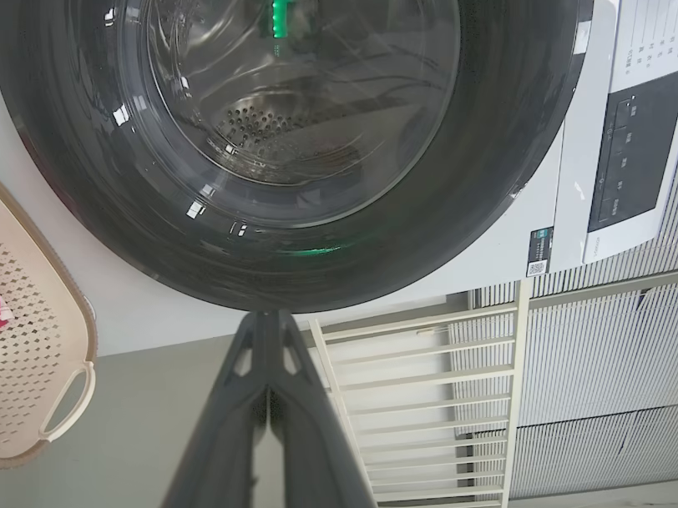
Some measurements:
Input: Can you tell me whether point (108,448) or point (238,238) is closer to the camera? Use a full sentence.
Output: Between point (238,238) and point (108,448), the nearer to the camera turns out to be point (238,238).
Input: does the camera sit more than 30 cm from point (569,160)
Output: yes
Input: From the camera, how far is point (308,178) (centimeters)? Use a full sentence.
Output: Point (308,178) lies at roughly 45.4 cm from the camera.
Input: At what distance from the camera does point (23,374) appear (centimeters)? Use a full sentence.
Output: The camera depth at point (23,374) is 44.0 cm.
